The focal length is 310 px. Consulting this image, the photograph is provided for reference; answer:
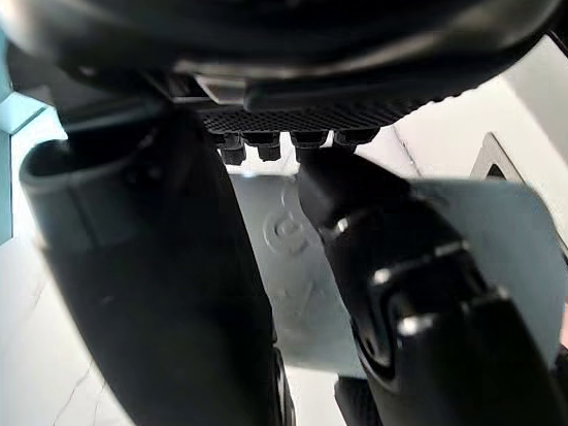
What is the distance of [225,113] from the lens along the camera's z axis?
0.075 meters

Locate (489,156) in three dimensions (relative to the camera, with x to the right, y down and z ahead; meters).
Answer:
(0.196, -0.054, 0.294)

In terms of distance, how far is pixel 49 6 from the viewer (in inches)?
1.57

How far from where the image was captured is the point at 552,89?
0.203 meters

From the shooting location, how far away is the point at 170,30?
42mm

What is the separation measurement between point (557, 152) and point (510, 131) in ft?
0.142

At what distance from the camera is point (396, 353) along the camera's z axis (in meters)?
0.054

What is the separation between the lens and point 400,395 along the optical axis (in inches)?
2.25

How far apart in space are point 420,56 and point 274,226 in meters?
0.059

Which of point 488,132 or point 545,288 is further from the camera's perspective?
point 488,132

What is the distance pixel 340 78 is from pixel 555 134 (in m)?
0.223

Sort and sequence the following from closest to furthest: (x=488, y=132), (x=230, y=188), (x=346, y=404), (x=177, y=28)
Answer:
(x=177, y=28) < (x=230, y=188) < (x=346, y=404) < (x=488, y=132)

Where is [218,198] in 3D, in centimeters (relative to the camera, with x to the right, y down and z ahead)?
(-1.3, -0.3, 6.1)

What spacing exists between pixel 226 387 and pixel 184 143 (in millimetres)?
47

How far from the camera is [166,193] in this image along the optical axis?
50 millimetres

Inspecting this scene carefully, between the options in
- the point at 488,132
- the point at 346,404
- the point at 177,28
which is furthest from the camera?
the point at 488,132

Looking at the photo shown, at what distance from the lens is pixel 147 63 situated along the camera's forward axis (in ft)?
0.154

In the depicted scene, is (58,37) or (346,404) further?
(346,404)

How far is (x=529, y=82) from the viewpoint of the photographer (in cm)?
21.0

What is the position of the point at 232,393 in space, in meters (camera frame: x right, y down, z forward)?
(-0.010, 0.036, 0.062)

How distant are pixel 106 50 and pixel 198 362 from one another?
0.174ft

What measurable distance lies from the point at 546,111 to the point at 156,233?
25.7 cm

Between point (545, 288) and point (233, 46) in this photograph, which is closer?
point (233, 46)
